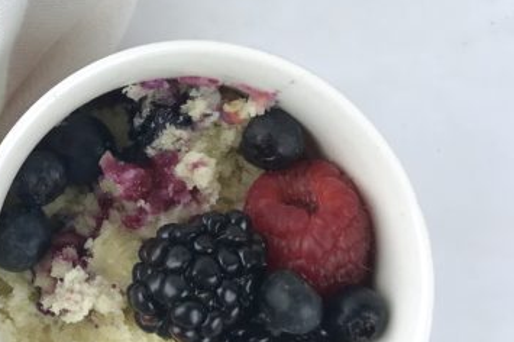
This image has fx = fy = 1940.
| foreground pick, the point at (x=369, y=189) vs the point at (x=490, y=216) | the point at (x=369, y=189) |
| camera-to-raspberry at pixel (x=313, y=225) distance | 15 inches |
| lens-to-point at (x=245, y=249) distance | 14 inches |
